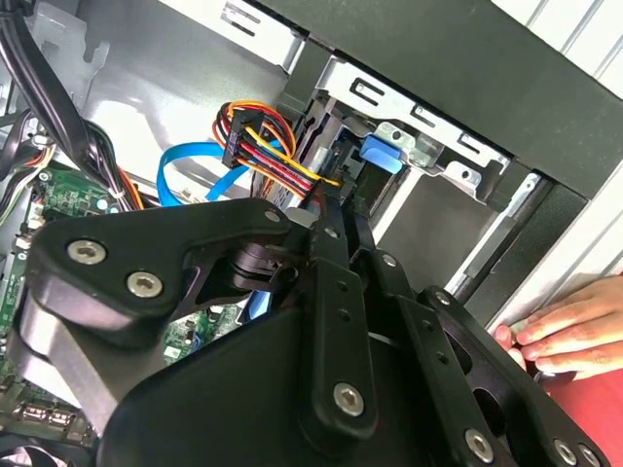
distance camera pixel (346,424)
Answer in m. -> Depth: 0.061 metres.
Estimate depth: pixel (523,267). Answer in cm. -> Looks like 16.6 centimetres.
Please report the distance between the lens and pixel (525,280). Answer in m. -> It's 0.170 metres away.
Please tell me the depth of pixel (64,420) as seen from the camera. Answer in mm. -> Depth: 354 millimetres.
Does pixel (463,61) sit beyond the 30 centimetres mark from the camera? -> No
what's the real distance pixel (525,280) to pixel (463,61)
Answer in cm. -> Approximately 9.9 centimetres.
